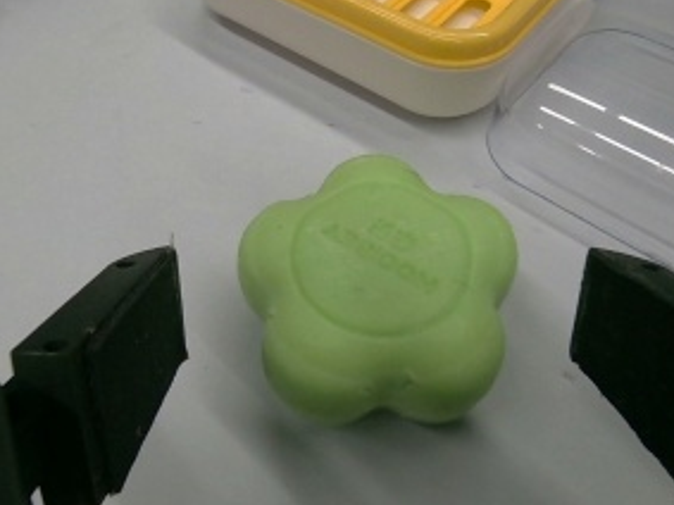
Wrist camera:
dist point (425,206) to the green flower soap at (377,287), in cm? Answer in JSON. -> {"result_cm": 2.3}
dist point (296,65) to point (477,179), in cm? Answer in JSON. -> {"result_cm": 8.2}
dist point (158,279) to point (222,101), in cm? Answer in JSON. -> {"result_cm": 11.7}
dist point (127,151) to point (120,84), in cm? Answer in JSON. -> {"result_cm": 3.5}
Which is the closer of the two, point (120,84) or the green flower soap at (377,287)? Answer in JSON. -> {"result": "green flower soap at (377,287)"}
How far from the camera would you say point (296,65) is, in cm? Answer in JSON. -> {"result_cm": 19.4}
